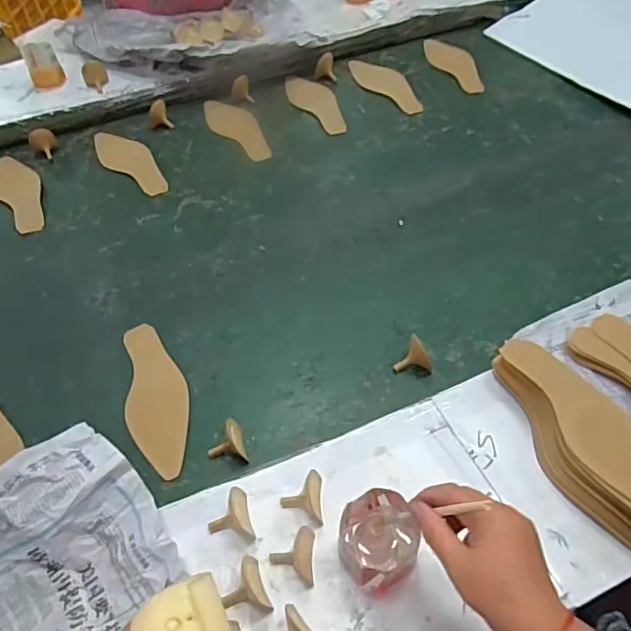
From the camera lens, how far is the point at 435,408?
0.641 meters

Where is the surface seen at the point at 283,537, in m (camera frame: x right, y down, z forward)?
(-0.033, 0.226, 0.559)

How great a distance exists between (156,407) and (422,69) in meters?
0.929

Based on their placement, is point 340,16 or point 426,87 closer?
point 426,87

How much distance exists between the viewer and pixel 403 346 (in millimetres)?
748

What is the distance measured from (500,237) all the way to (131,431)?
2.062ft

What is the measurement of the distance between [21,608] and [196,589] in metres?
0.291

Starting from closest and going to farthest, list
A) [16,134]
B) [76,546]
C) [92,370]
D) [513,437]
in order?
[76,546] < [513,437] < [92,370] < [16,134]

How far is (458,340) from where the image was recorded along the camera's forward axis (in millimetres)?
754

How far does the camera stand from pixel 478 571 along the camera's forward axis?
1.217ft

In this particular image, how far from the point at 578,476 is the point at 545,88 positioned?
2.988ft

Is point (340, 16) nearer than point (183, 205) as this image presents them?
No

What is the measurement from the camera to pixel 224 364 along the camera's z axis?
2.461 ft

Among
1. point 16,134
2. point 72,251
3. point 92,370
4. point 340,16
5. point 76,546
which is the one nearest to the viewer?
point 76,546

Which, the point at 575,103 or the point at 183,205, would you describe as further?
the point at 575,103

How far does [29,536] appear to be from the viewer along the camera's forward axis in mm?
514

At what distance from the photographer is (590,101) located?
112.2cm

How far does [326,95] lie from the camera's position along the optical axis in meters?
1.148

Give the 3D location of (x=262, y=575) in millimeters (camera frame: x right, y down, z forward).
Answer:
(-52, 254, 534)

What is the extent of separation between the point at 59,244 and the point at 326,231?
1.462 ft

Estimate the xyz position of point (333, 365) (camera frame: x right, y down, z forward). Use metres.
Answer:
(0.024, 0.067, 0.739)

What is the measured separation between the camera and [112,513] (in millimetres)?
543

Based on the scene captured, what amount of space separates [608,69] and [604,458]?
1347mm
